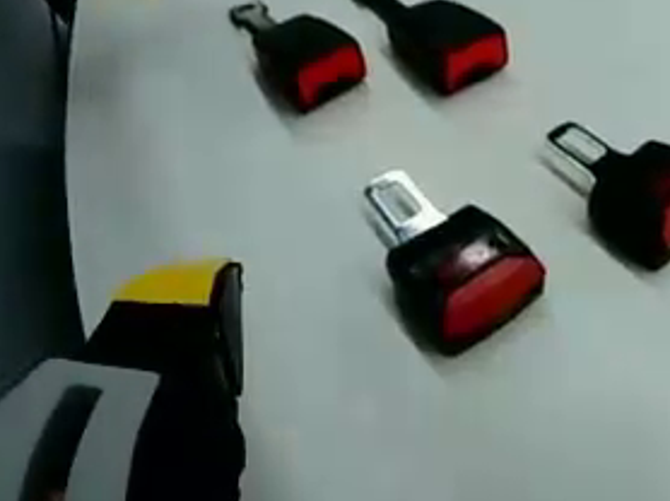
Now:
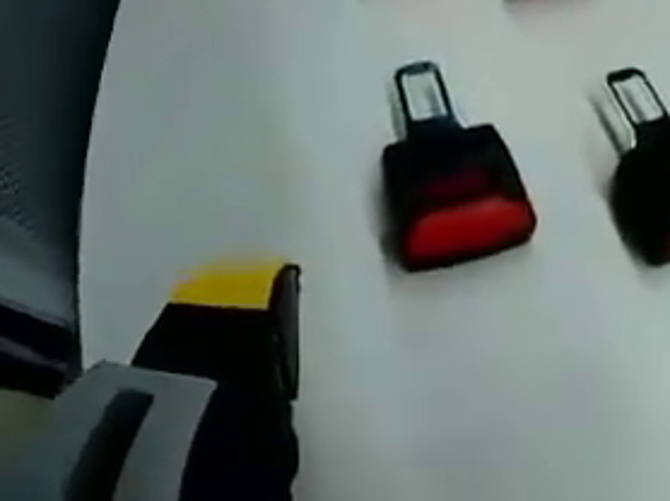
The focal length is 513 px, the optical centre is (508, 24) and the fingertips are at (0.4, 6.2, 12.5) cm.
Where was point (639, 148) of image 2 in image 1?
[600, 183]
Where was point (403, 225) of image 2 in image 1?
[432, 315]
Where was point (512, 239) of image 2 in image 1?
[531, 292]
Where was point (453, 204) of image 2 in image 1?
[470, 280]
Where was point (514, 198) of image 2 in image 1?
[520, 256]
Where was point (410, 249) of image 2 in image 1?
[447, 333]
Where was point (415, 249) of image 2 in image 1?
[451, 331]
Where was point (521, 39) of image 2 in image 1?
[459, 132]
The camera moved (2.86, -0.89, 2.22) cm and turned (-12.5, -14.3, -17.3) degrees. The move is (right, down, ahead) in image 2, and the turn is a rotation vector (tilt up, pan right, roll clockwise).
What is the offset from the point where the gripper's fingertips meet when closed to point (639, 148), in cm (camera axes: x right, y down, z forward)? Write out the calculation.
In image 1: (600, 183)
Lens distortion: small
Corrected for the turn = (600, 183) rotated by (12.5, 14.3, 17.3) degrees = (694, 114)
Disparity in x = 694 − 639 = 55 px
Pixels from centre = 694 − 508 = 186 px
Depth = (focal length × move right − pixels from centre × move ahead) ÷ disparity = (513 × 2.86 − 186 × 2.22) ÷ 55 = (1467.18 − 412.92) ÷ 55 = 1054.26 ÷ 55 = 19.2 cm
Right of the camera ≈ 5.2 cm
Down from the camera ≈ 4.9 cm
Offset = (right, down, depth) − fingertips = (5.2, 4.9, 19.2) − (0.4, 6.2, 12.5) = (4.8, -1.3, 6.7) cm
Between the fingers? no
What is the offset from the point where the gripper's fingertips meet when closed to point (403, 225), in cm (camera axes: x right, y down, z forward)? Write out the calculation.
In image 1: (432, 315)
Lens distortion: too large to triangulate
Depth ≈ 16.5 cm
Right of the camera ≈ -3.6 cm
Down from the camera ≈ 6.9 cm
Offset = (right, down, depth) − fingertips = (-3.6, 6.9, 16.5) − (0.4, 6.2, 12.5) = (-4.0, 0.7, 4.0) cm
Between the fingers? no
